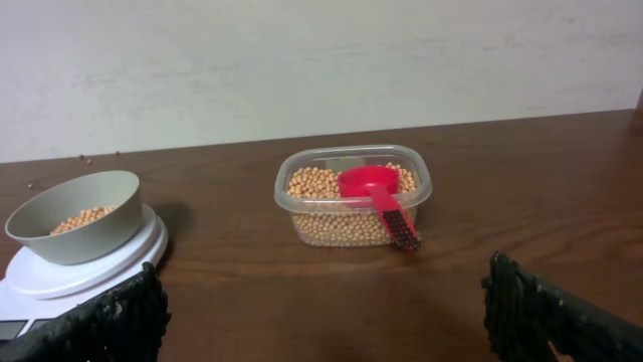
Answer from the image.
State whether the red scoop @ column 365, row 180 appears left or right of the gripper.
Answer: right
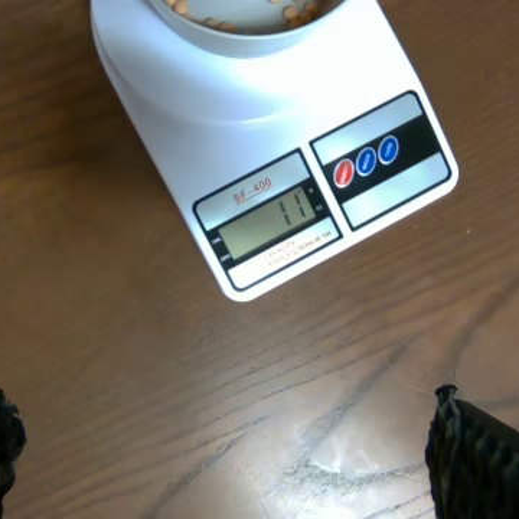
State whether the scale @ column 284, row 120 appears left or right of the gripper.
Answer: right
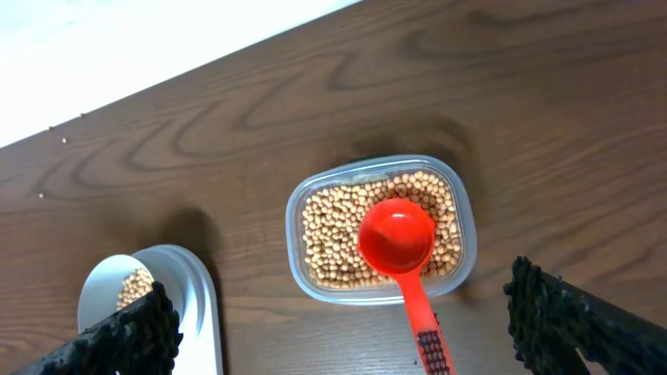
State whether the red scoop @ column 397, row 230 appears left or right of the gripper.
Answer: right
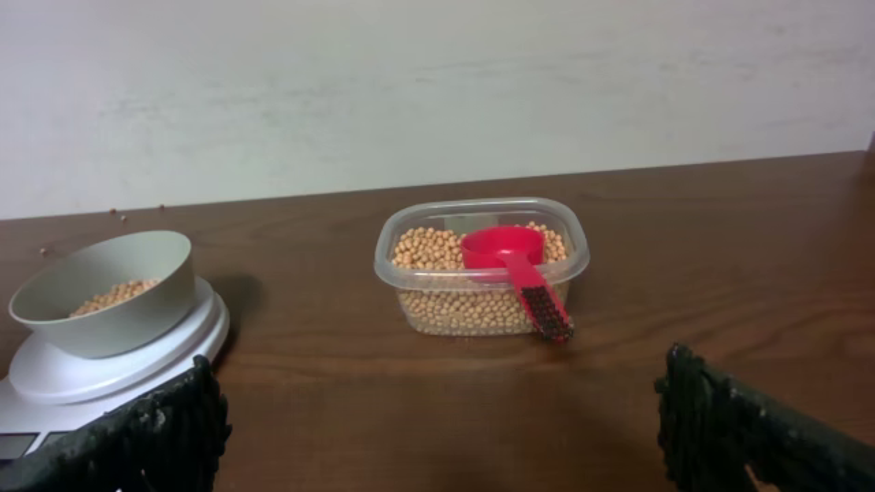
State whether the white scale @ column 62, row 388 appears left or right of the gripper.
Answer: left
